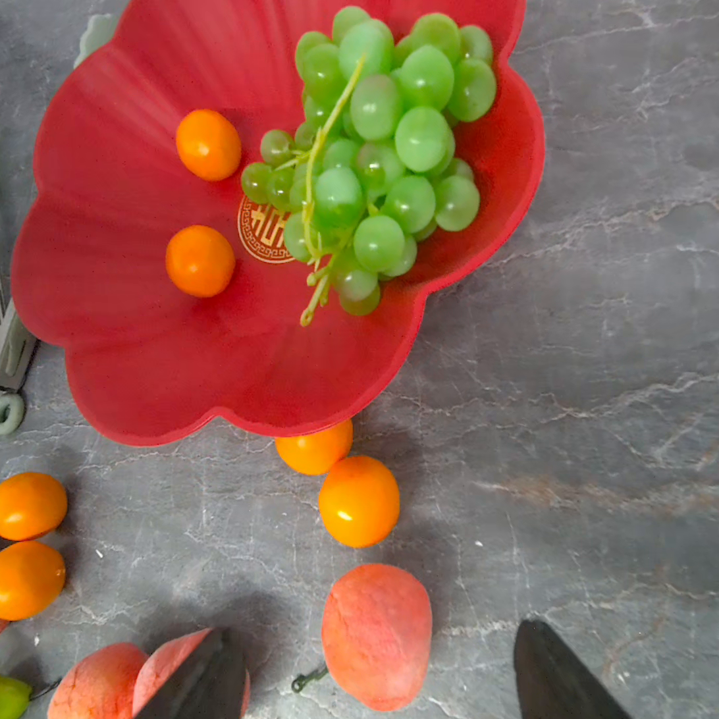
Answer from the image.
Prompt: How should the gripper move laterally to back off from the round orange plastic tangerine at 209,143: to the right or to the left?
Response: right

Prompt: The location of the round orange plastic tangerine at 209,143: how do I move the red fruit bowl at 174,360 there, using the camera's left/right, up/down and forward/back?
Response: right: 0.8 cm, up: 10.8 cm, forward: 2.4 cm

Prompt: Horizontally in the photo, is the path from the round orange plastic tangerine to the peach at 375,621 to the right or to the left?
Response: right

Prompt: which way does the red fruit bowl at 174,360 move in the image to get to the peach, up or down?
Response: down

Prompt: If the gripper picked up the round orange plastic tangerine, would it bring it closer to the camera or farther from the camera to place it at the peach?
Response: closer

